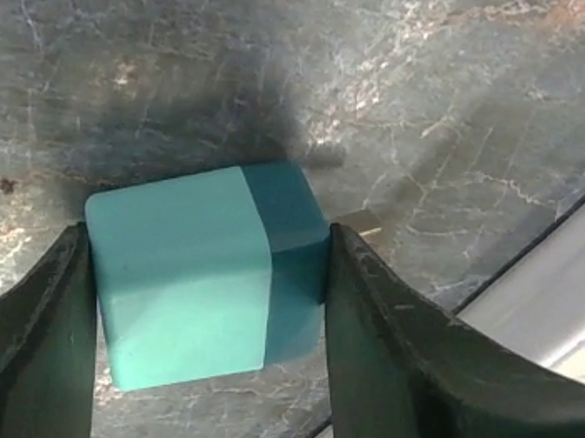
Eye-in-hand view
> Please tell me the depth of the spot at (x=264, y=102) as seen from the camera. In centimeters, please. Answer in JSON.
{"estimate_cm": 14.2}
> The spot at (x=297, y=44) or the spot at (x=497, y=313), farther from camera? Answer in JSON.
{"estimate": "spot at (x=497, y=313)"}
> Is it the spot at (x=572, y=95) or the spot at (x=289, y=199) that's closer to the camera? Answer in JSON.
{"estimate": "spot at (x=289, y=199)"}
> Let me check the distance from the spot at (x=289, y=199) to the spot at (x=242, y=385). In centimeters, please. Answer in JSON.
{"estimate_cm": 9.0}
> Between the spot at (x=264, y=102) and the spot at (x=497, y=313), what's the distance? In centimeters, please. Answer in JSON.
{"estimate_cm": 9.8}
